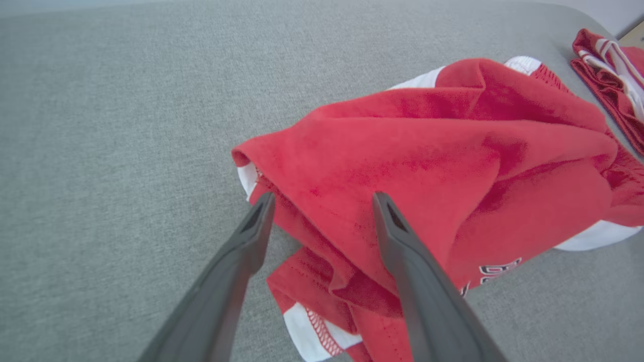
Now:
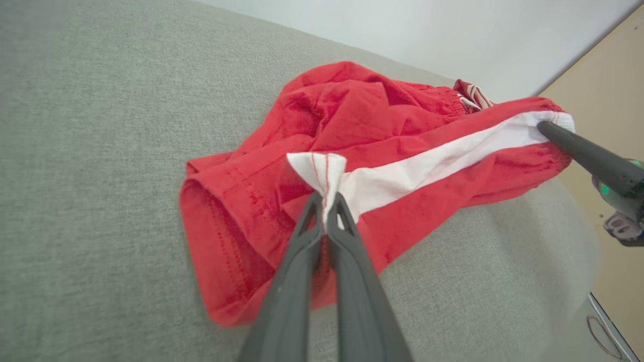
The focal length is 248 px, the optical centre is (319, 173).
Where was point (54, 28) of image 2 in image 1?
[133, 120]
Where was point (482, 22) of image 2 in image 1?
out of view
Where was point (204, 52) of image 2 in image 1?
[282, 101]
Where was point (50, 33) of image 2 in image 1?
[133, 130]
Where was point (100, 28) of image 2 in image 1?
[175, 104]
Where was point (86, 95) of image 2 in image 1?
[194, 211]
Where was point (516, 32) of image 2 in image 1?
out of view
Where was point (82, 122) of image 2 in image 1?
[201, 249]
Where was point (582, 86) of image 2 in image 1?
out of view
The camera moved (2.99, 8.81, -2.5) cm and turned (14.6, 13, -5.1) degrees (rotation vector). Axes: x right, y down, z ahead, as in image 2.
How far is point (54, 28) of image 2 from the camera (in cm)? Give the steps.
Same point in image 1: (133, 120)
Lens distortion: too large to triangulate
Estimated depth ≈ 15.3 cm
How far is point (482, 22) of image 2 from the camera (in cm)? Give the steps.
Same point in image 1: out of view, so can't triangulate
Estimated depth ≈ 65.9 cm
